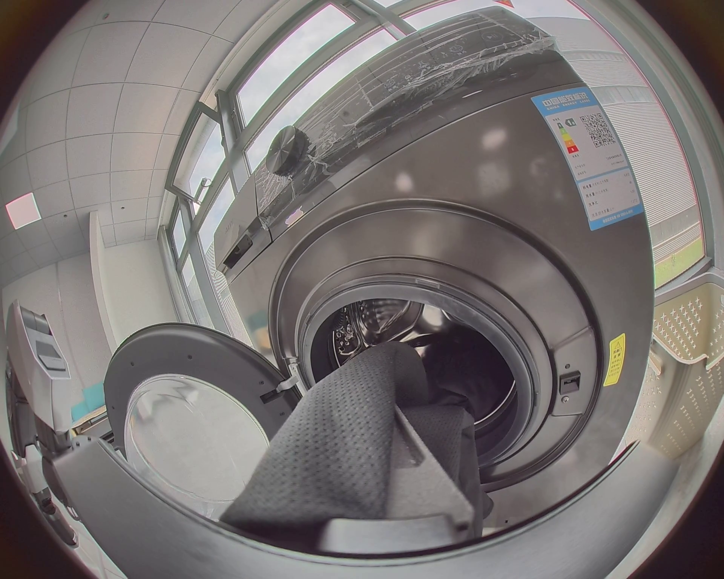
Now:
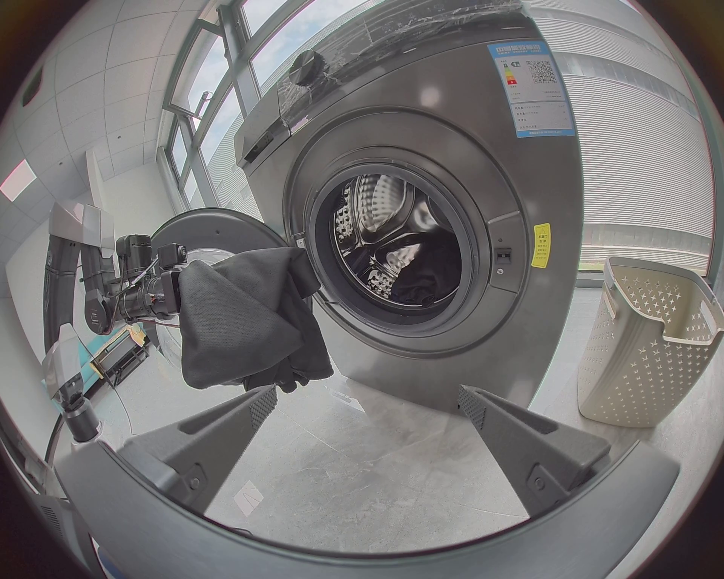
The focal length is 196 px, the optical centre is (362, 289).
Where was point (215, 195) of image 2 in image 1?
[211, 283]
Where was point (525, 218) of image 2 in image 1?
[598, 334]
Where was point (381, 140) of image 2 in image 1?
[396, 250]
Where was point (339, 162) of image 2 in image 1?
[337, 279]
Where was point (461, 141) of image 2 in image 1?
[517, 245]
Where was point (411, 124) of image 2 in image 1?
[440, 225]
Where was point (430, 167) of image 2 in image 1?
[471, 285]
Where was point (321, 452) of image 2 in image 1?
out of view
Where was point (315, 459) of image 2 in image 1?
out of view
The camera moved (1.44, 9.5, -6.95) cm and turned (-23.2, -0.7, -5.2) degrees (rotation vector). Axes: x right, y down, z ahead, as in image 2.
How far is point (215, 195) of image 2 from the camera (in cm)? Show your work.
Same point in image 1: (211, 283)
Lens distortion: too large to triangulate
Depth by eye ≈ 178.2 cm
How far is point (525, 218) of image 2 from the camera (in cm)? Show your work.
Same point in image 1: (598, 334)
Lens distortion: too large to triangulate
Depth by eye ≈ 17.5 cm
